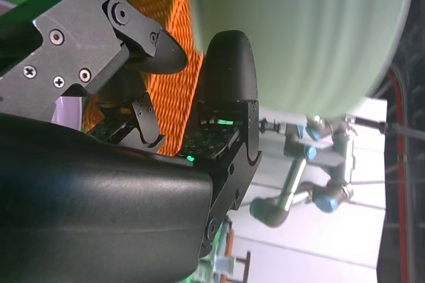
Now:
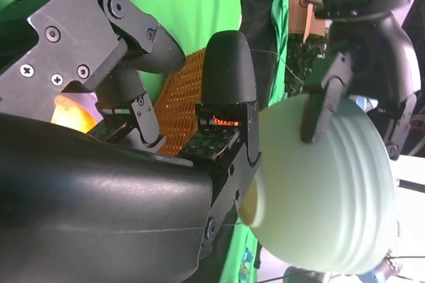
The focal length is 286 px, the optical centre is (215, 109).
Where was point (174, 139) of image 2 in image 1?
hidden
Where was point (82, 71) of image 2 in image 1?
on the gripper
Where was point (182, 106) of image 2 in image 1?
hidden
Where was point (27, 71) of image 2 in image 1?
on the gripper
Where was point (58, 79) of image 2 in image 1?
on the gripper
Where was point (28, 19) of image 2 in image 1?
on the gripper
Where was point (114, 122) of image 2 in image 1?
on the gripper
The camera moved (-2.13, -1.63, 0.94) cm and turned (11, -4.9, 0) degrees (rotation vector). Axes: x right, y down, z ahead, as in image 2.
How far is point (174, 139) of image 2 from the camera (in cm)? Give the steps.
Same point in image 1: hidden, so can't triangulate
Depth by eye ≈ 32.0 cm
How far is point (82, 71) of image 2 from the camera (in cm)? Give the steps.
Same point in image 1: it moves with the camera, so can't triangulate
Depth by eye ≈ 8.2 cm
